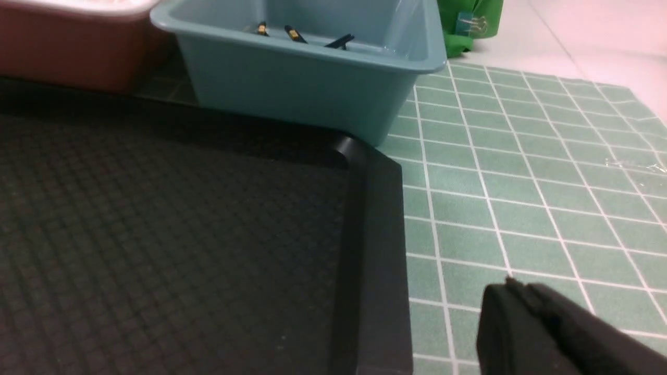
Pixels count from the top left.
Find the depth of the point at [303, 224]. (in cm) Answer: approximately 33.0 cm
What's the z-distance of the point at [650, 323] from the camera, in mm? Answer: approximately 303 mm
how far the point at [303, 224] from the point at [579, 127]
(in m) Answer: approximately 0.356 m
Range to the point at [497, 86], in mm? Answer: approximately 583 mm
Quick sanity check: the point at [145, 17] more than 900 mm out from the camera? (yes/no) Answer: no
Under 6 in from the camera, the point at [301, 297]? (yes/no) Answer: no
